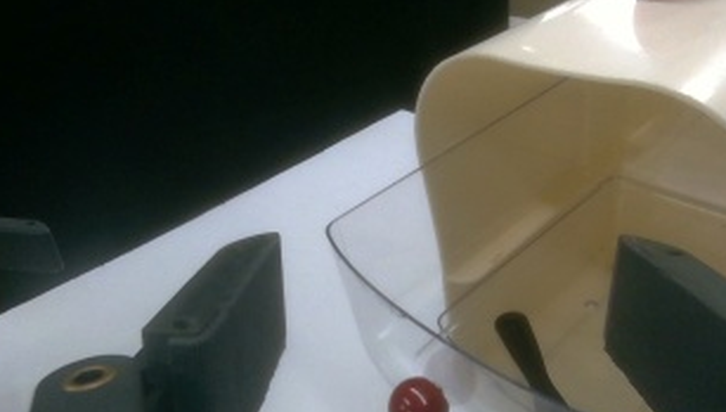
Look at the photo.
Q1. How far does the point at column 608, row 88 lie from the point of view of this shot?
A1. about 26.5 cm

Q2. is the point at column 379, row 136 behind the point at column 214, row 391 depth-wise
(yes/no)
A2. yes

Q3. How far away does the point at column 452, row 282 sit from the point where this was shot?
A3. about 23.1 cm

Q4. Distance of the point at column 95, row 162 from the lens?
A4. about 81.5 cm

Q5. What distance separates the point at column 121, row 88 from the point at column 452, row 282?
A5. about 73.7 cm

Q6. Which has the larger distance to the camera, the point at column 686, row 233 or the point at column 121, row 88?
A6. the point at column 121, row 88

